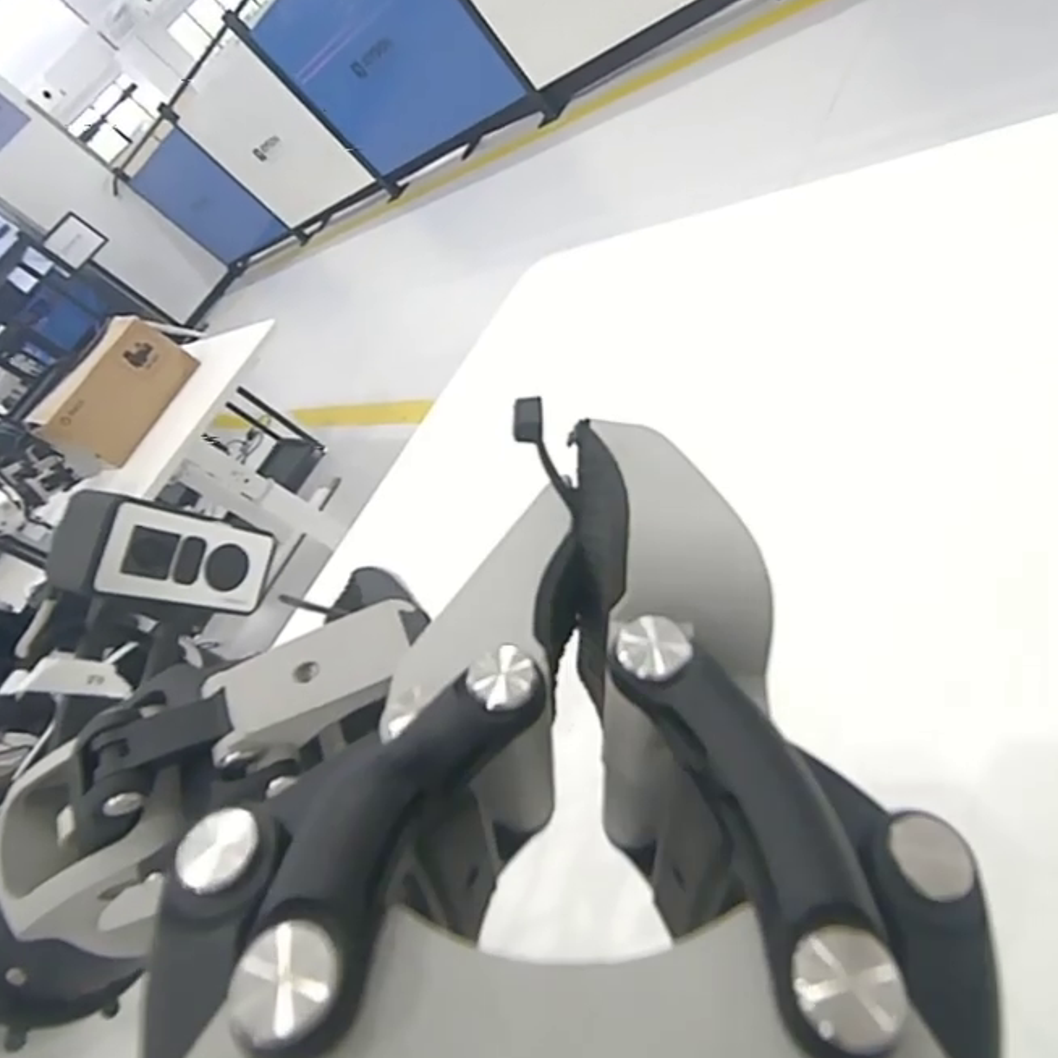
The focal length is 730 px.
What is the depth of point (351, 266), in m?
3.762
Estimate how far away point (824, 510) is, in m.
0.340
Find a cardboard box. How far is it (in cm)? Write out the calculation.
Location: (97, 416)
Edge pixels: (66, 452), (159, 331)
Apparent span = sqrt((159 - 66)^2 + (452 - 331)^2) = 153 px
True span: about 30.8 cm
Distance = focal length * true span / apparent span = 730 * 30.8 / 153 = 147.0 cm
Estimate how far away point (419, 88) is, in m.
3.269
